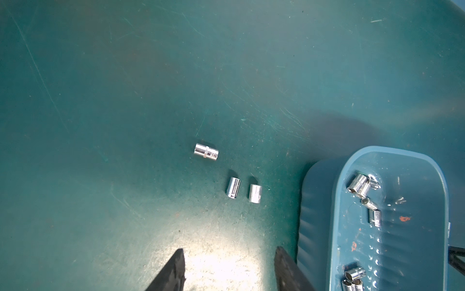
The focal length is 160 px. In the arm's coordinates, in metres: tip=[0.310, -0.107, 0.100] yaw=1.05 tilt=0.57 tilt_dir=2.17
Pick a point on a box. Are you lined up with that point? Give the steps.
Box: pixel (409, 252)
Going straight down, the gripper lands at: (209, 203)
Offset right in the picture: about 0.244 m
Offset up in the picture: about -0.064 m
Picture right, in the arm's axes = (cos(yaw), sin(yaw)) = (cos(1.05), sin(1.05)) = (0.498, 0.867)
Picture up, in the arm's axes = (-sin(yaw), cos(yaw)) = (-0.867, 0.498)
Move = offset right * picture right + offset up * picture up = 0.244 * (0.498, 0.867) + (-0.064) * (-0.867, 0.498) = (0.177, 0.180) m
Target = tip + move = (0.310, -0.107) + (0.177, 0.180) = (0.487, 0.073) m
Distance to move = sqrt(0.177^2 + 0.180^2) = 0.252 m
Lined up (within 0.02 m)? 0.252 >= 0.02, so no
